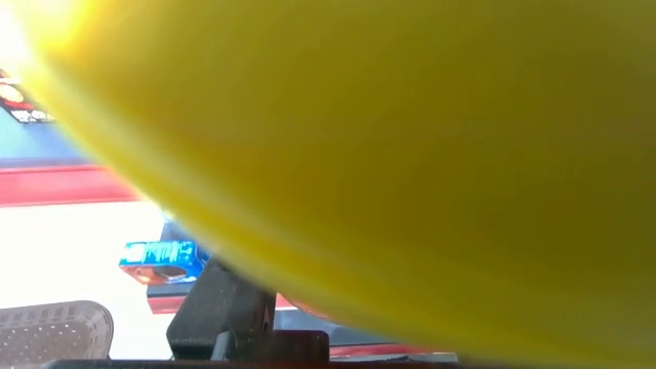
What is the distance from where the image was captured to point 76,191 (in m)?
0.297

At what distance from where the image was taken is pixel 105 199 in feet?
0.991

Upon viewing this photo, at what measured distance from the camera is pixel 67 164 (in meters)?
0.289

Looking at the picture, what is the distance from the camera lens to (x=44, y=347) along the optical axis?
278 mm

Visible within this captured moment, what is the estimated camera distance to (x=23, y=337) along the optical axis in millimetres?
270
